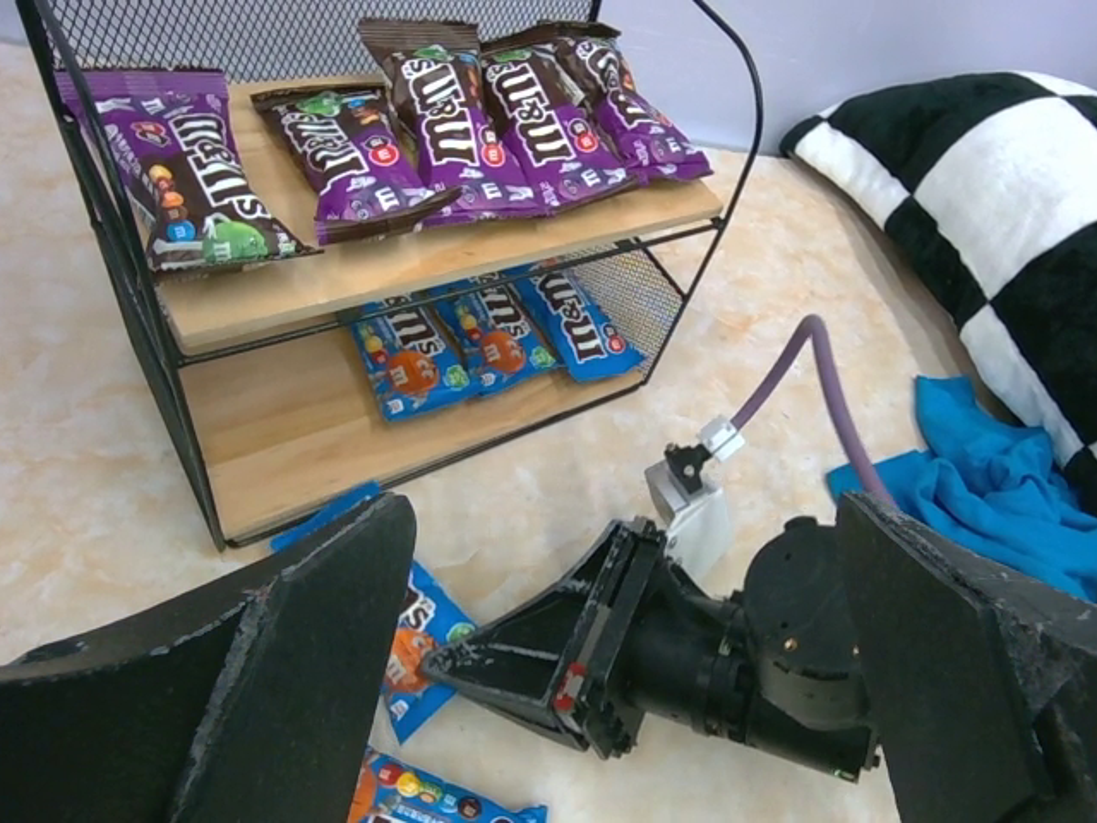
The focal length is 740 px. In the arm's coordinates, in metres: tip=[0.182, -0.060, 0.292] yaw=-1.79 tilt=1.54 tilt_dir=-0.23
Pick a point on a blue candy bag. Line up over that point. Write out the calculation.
Blue candy bag: at (599, 355)
Where the gripper would land: (464, 783)
Offset right in the image: about 0.054 m
Offset up in the image: about 0.271 m
Image right, in the arm's axes = (cos(yaw), sin(yaw)) = (cos(-1.79), sin(-1.79)) = (-0.217, -0.976)
Image up, in the arm's axes = (-sin(yaw), cos(yaw)) = (0.976, -0.217)
Move = offset right * image right + offset up * image up = 0.054 * (-0.217, -0.976) + 0.271 * (0.976, -0.217) = (0.253, -0.112) m
Target = tip + move = (0.182, -0.060) + (0.253, -0.112) = (0.435, -0.172) m
Length of the move = sqrt(0.253^2 + (-0.112)^2) = 0.277 m
Already lined up (within 0.02 m)? 0.277 >= 0.02, so no
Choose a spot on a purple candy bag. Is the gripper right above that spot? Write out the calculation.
Purple candy bag: at (422, 50)
Where the gripper would land: (464, 783)
Offset right in the image: about -0.085 m
Offset up in the image: about 0.299 m
Image right, in the arm's axes = (cos(yaw), sin(yaw)) = (cos(-1.79), sin(-1.79)) = (-0.217, -0.976)
Image up, in the arm's axes = (-sin(yaw), cos(yaw)) = (0.976, -0.217)
Move = offset right * image right + offset up * image up = -0.085 * (-0.217, -0.976) + 0.299 * (0.976, -0.217) = (0.310, 0.018) m
Target = tip + move = (0.182, -0.060) + (0.310, 0.018) = (0.492, -0.042) m
Length of the move = sqrt(0.310^2 + 0.018^2) = 0.311 m
Lined up (within 0.02 m)? 0.311 >= 0.02, so no
